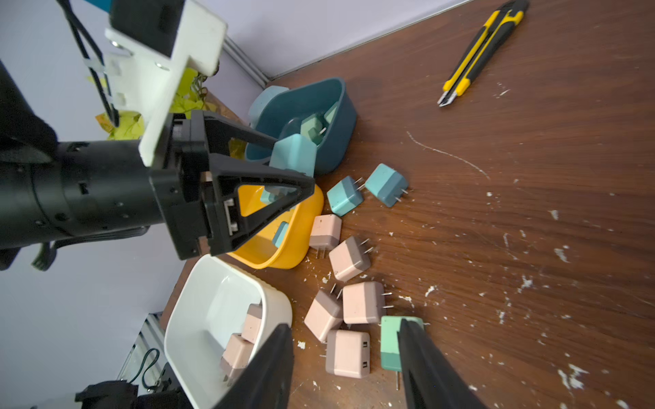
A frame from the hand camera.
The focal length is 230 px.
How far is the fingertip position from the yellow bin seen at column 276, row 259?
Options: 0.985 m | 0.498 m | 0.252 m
0.252 m
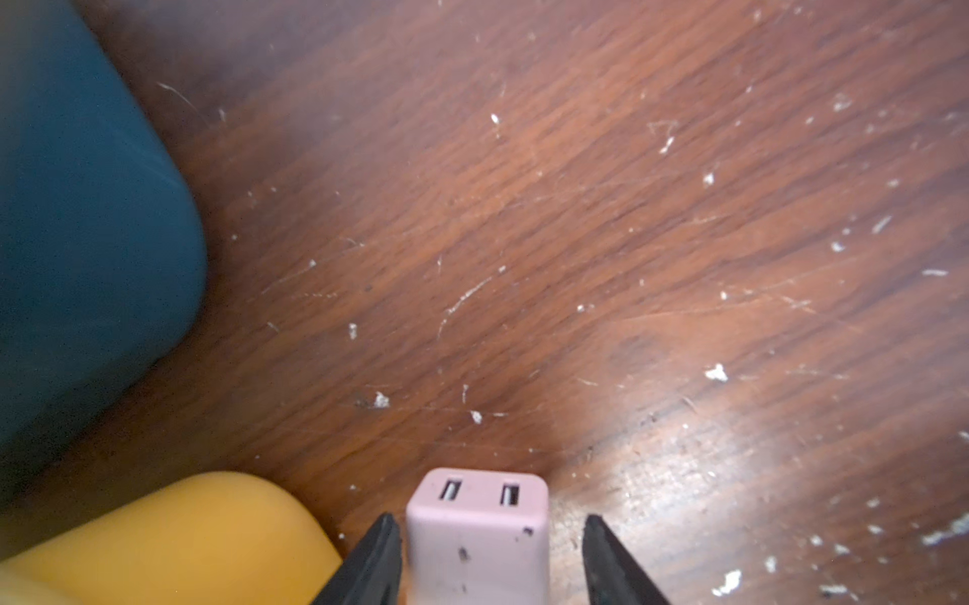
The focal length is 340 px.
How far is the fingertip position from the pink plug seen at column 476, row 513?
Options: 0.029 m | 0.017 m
0.017 m
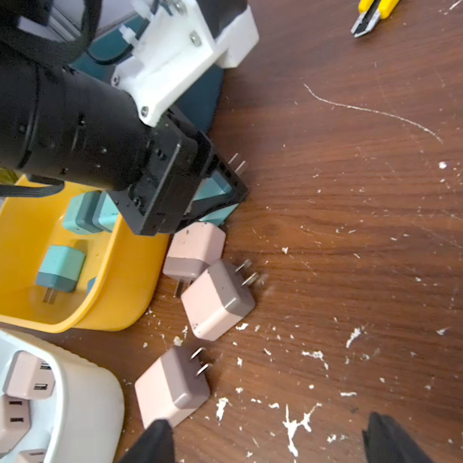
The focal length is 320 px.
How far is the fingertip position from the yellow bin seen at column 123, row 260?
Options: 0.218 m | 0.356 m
0.218 m
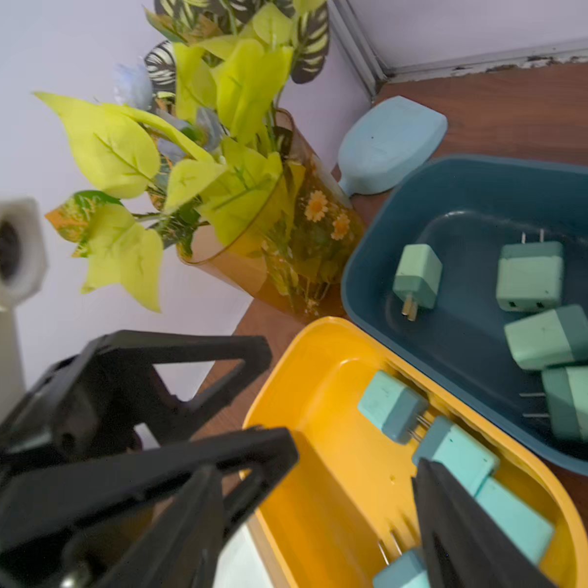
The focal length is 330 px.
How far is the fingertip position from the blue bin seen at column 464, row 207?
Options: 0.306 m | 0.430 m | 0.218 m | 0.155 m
0.306 m
